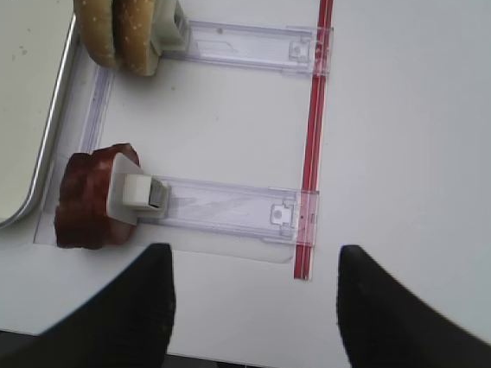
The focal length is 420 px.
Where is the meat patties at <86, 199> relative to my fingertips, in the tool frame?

3.8 in left; 1.4 in down; 4.7 in forward.

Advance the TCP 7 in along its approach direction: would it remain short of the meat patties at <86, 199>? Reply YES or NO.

NO.

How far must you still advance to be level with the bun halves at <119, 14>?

About 6.9 in.

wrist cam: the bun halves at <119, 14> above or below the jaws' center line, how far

2.4 in up.

